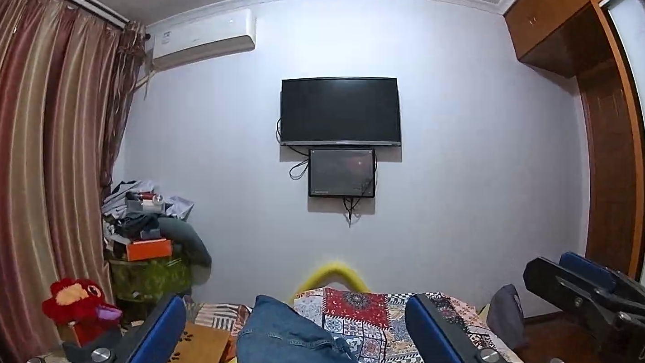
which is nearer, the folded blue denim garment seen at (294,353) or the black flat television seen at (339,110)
The folded blue denim garment

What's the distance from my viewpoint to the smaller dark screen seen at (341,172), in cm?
154.9 cm

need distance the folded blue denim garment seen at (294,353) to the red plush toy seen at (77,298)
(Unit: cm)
91.8 cm

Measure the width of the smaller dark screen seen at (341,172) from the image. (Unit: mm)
373 mm

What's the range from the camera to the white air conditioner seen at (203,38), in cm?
156.1 cm

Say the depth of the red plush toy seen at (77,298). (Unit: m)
0.796 m

